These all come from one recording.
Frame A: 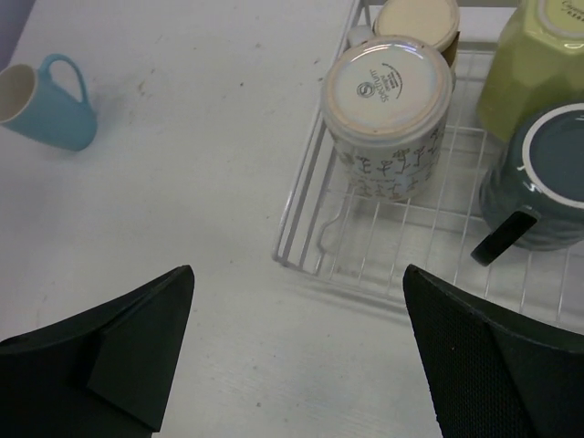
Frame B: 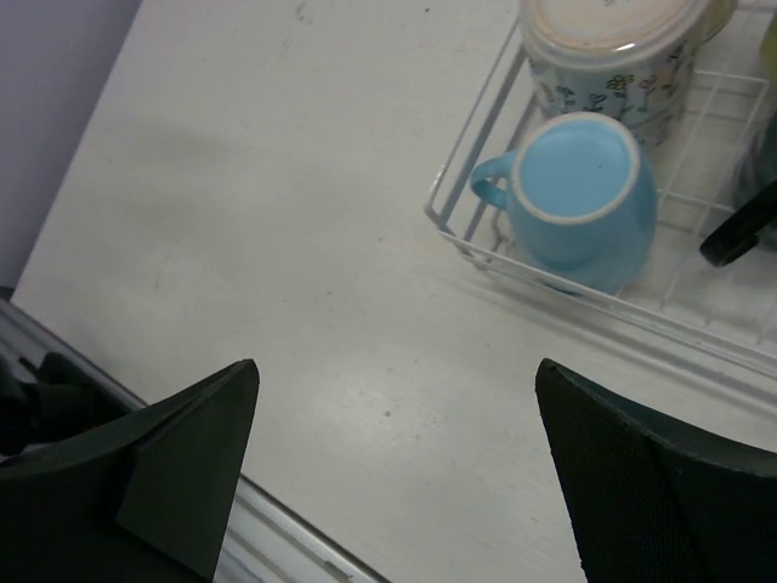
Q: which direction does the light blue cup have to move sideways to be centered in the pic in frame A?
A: right
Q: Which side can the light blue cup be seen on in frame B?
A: right
